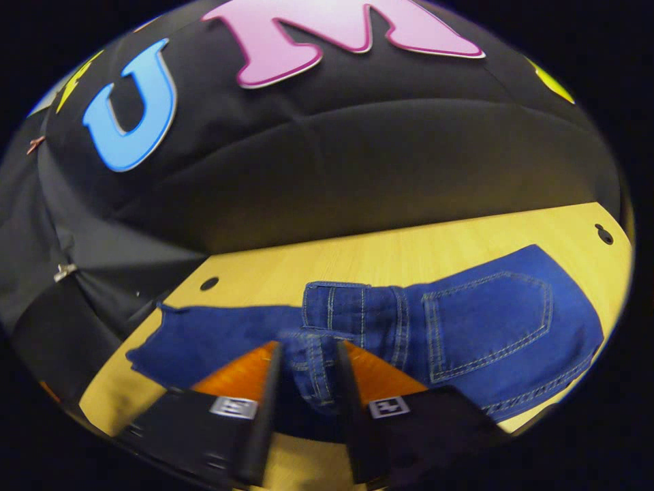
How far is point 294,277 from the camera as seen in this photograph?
0.917 feet

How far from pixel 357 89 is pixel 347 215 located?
189 millimetres

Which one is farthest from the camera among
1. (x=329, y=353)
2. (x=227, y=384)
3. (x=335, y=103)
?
(x=335, y=103)

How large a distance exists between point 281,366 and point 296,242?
0.892 ft

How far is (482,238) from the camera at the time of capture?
0.222m

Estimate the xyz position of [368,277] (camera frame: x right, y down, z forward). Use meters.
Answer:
(0.046, 0.039, 0.234)

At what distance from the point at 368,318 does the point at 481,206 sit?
0.748ft

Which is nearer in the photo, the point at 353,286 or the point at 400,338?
the point at 400,338

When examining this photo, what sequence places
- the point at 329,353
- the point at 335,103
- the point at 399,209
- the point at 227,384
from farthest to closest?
1. the point at 399,209
2. the point at 335,103
3. the point at 329,353
4. the point at 227,384

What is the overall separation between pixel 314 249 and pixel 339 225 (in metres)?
0.056

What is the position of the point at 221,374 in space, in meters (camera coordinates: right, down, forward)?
(-0.050, 0.072, 0.080)

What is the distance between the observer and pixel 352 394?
0.228ft

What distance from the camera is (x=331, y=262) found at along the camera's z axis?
280mm

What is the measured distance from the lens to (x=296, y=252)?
1.099 feet

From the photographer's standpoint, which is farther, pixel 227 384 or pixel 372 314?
pixel 372 314

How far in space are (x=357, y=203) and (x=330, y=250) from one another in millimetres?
84

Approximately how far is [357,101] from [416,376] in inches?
10.64

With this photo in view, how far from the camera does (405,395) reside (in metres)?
0.063

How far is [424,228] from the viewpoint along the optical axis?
28.4cm

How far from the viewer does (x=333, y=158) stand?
23.1 cm

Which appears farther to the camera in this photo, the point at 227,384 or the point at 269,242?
the point at 269,242

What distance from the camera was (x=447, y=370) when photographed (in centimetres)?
11.0

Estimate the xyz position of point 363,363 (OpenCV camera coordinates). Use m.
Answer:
(0.021, 0.070, 0.099)
